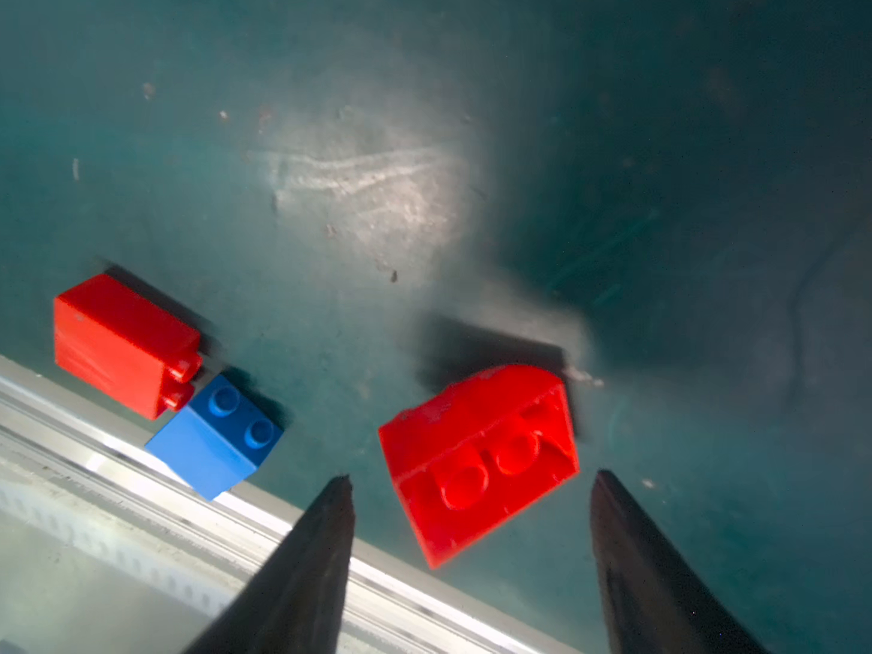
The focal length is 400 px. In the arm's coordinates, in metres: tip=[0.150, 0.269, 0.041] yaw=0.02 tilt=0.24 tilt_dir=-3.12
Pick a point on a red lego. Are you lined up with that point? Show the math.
Red lego: pixel (482, 450)
Going straight down, the gripper lands at: (462, 480)
Offset right in the image ≈ 0.003 m
Offset up in the image ≈ 0.003 m
Image right, in the arm's axes = (cos(yaw), sin(yaw)) = (cos(0.02), sin(0.02)) = (1.000, 0.020)
Image up, in the arm's axes = (-sin(yaw), cos(yaw)) = (-0.020, 1.000)
Move = offset right × image right + offset up × image up = 0.003 × (1.000, 0.020) + 0.003 × (-0.020, 1.000) = (0.003, 0.003) m
Target = tip + move = (0.150, 0.269) + (0.003, 0.003) = (0.153, 0.272) m
Distance to move = √(0.003² + 0.003²) = 0.004 m
Lined up (within 0.02 m)? 0.004 < 0.02, so yes
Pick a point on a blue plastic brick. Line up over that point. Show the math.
Blue plastic brick: pixel (214, 442)
Going straight down, the gripper lands at: (462, 480)
Offset right in the image ≈ -0.088 m
Offset up in the image ≈ -0.022 m (measured in the arm's xy plane; from this camera angle, the point appears above the landing spot)
Image right, in the arm's axes = (cos(yaw), sin(yaw)) = (cos(0.02), sin(0.02)) = (1.000, 0.020)
Image up, in the arm's axes = (-sin(yaw), cos(yaw)) = (-0.020, 1.000)
Move = offset right × image right + offset up × image up = -0.088 × (1.000, 0.020) + (-0.022) × (-0.020, 1.000) = (-0.088, -0.024) m
Target = tip + move = (0.150, 0.269) + (-0.088, -0.024) = (0.062, 0.245) m
Distance to move = √((-0.088)² + (-0.024)²) = 0.091 m
Lined up to begin with (within 0.02 m)? 0.091 ≥ 0.02, so no
